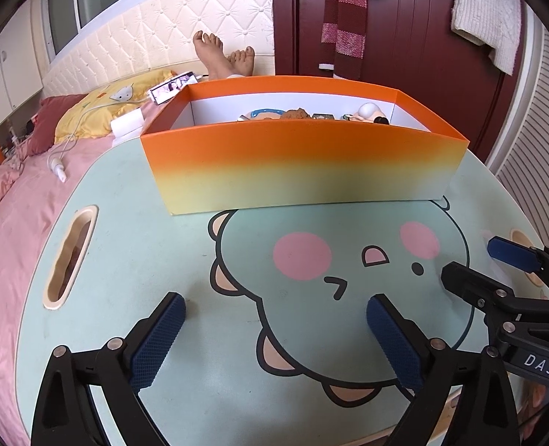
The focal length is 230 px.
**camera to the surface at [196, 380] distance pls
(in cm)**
8.6

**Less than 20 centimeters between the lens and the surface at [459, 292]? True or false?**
True.

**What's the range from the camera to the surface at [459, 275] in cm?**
9.9

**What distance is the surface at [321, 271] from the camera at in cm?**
12.8

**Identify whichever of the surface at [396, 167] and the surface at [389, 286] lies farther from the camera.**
surface at [396, 167]

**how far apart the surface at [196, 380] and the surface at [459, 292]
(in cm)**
15.4

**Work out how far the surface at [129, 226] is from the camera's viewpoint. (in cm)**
15.1

